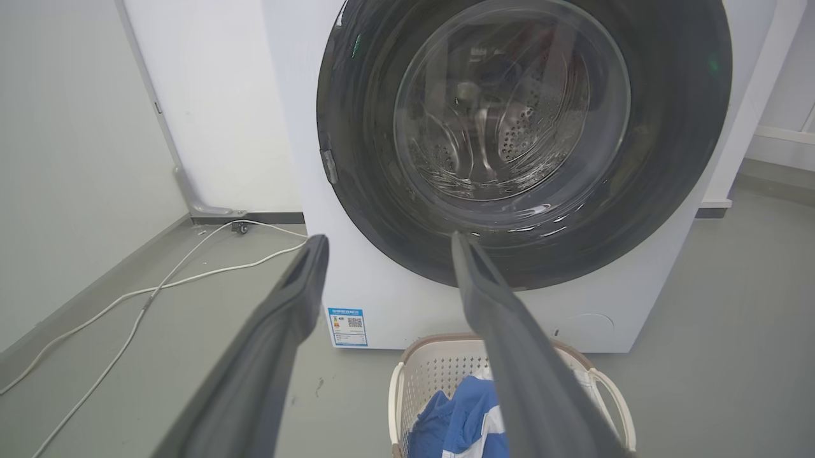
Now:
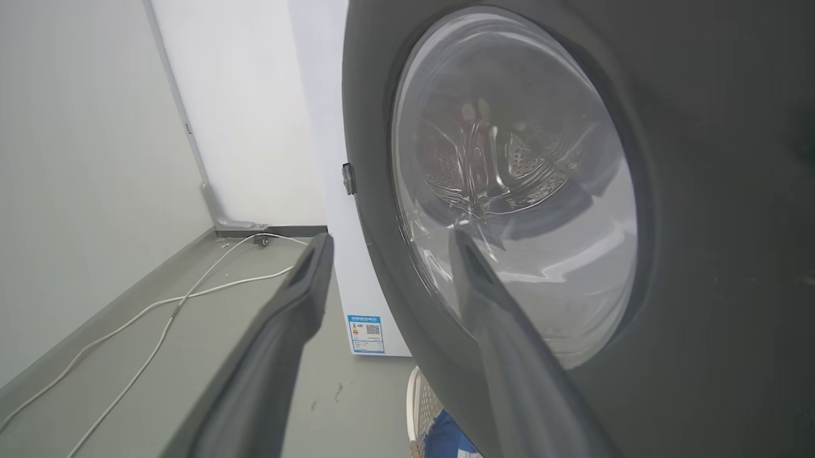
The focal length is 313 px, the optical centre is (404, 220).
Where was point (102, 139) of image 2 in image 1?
[61, 119]
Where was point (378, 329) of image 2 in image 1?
[360, 322]
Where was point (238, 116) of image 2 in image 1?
[212, 95]
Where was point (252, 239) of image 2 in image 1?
[230, 226]
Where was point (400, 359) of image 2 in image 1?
[384, 352]
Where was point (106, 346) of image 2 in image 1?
[74, 340]
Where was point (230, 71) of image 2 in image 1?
[202, 46]
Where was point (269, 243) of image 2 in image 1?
[248, 231]
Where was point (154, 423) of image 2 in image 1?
[124, 423]
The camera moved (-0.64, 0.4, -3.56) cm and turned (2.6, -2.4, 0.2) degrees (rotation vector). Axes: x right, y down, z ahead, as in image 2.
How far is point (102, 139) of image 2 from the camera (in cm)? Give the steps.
Match in image 1: (61, 119)
Lens distortion: too large to triangulate
Estimated depth ≈ 80.8 cm
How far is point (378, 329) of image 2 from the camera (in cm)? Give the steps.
Match in image 1: (360, 322)
Lens distortion: small
Without the rotation = (360, 322) rotated by (-2.6, 2.4, -0.2) degrees = (373, 338)
Parallax in y = 338 - 329 = 9 px, too small to triangulate
Estimated depth ≈ 65.0 cm
